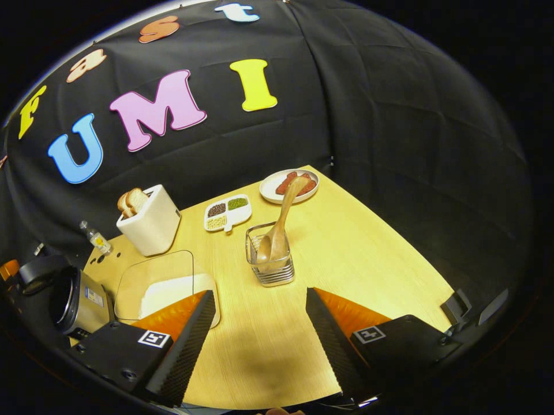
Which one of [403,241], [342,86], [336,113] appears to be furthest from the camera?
[336,113]

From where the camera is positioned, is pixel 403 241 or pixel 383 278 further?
pixel 403 241

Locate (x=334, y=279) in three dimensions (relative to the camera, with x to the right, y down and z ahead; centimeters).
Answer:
(11.4, 15.5, 32.3)

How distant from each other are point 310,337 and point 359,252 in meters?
0.219

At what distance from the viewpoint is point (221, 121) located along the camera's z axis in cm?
67.4

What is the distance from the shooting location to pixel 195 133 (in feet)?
2.141

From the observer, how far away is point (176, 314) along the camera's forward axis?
8.7 centimetres

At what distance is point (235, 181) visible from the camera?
84.0 centimetres

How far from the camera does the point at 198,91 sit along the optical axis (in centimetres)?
56.1

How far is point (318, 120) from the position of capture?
85.6cm

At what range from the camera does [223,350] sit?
0.735 feet

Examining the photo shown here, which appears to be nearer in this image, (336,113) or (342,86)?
(342,86)

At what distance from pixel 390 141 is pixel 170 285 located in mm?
1009

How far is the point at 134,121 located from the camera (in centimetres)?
49.5

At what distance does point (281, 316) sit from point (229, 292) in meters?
0.124

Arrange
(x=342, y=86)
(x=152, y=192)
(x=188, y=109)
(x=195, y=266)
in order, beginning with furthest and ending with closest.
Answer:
(x=342, y=86) > (x=188, y=109) > (x=152, y=192) > (x=195, y=266)

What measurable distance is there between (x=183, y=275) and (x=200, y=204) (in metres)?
0.362

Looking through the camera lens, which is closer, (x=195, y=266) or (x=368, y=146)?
(x=195, y=266)

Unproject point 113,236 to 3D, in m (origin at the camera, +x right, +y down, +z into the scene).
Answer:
(-0.808, 0.159, 0.652)

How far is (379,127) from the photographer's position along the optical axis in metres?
0.681

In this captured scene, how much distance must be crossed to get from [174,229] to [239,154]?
456 mm

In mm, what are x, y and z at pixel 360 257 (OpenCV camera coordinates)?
(178, 116, 349)

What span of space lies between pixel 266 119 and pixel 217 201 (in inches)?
18.40
